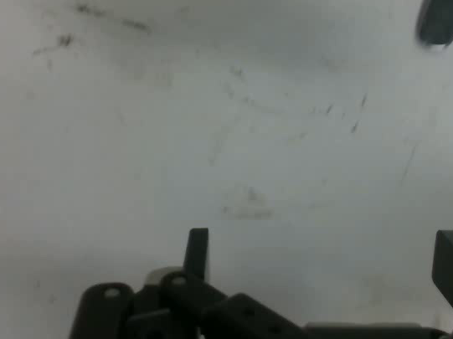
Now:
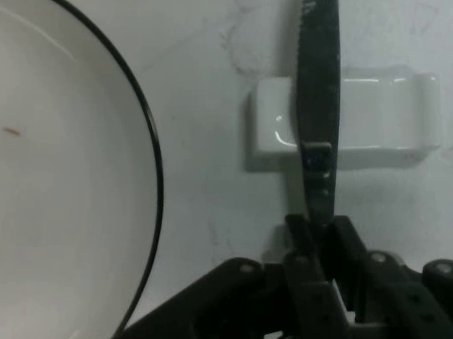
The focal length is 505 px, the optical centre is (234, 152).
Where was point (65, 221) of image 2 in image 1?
out of view
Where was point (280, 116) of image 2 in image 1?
out of view
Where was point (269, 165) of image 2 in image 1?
out of view
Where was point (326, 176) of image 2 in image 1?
out of view
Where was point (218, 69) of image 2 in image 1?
out of view
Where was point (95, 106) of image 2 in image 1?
out of view
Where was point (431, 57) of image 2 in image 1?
out of view
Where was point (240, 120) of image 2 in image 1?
out of view
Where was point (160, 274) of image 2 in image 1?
out of view
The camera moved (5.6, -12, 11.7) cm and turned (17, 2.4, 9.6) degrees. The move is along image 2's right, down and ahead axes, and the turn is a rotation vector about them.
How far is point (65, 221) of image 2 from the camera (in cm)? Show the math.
In image 1: out of view, so can't triangulate
Depth by eye ≈ 20.5 cm
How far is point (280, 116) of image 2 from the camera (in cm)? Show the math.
In image 1: out of view, so can't triangulate
Depth by eye ≈ 19.7 cm
